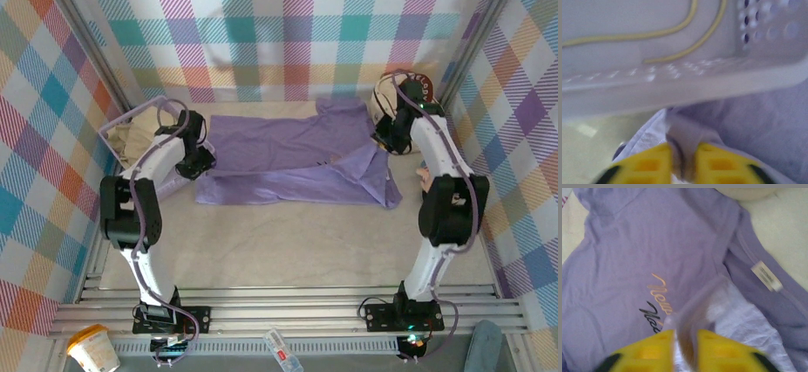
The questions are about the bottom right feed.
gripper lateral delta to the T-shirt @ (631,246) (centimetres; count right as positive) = -10.0
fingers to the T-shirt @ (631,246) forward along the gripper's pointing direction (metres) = 0.212
